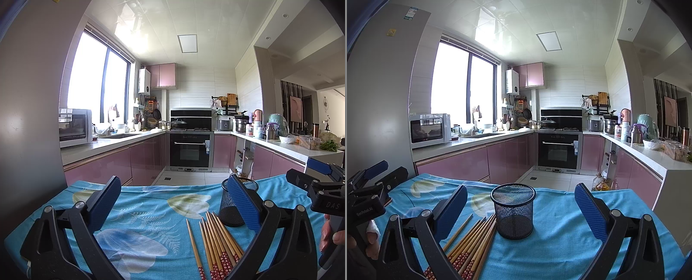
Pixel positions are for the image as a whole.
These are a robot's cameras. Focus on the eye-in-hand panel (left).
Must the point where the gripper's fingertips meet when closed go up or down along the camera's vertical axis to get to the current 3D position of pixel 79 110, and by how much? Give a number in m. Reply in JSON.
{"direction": "up", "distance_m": 0.227}

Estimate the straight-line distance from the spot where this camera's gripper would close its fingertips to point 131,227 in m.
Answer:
0.223

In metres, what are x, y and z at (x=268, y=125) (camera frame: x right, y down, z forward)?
(1.041, -0.149, 1.180)

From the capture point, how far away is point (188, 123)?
281.8 cm

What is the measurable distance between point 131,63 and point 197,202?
2717mm

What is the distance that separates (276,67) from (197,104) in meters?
2.296

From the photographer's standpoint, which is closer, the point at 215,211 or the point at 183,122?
the point at 215,211

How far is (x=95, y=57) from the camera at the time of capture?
1.336 metres

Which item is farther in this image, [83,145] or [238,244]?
[83,145]

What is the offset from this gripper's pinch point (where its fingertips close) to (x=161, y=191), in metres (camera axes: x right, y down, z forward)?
(-0.039, 0.137, 0.281)

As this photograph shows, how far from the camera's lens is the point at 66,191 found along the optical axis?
33.2 centimetres

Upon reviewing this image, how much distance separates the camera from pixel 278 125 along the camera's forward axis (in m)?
1.187

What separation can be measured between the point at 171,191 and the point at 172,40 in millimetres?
2212

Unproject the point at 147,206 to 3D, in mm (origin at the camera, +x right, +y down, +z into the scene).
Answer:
(-76, 192, 336)

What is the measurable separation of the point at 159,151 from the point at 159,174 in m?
0.414

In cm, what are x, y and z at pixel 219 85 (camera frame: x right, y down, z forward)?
(106.1, -124.7, 277.9)

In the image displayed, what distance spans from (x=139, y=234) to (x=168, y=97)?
3.034 metres

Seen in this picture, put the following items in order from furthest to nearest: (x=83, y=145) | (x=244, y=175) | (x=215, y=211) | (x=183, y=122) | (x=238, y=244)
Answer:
(x=183, y=122) > (x=244, y=175) > (x=83, y=145) > (x=215, y=211) > (x=238, y=244)

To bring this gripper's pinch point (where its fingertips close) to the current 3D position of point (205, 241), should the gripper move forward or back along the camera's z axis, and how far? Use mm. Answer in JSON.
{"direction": "forward", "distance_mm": 74}

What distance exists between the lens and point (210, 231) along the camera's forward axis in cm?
23.1

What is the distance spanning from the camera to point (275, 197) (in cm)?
31.0

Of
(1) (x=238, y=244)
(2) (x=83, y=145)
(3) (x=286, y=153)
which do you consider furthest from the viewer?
(2) (x=83, y=145)

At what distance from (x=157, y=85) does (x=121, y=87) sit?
2.839 feet

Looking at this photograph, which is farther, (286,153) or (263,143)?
(263,143)

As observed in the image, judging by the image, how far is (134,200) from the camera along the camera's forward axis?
35.5 centimetres

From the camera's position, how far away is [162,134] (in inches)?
95.58

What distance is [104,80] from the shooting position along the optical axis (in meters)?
1.618
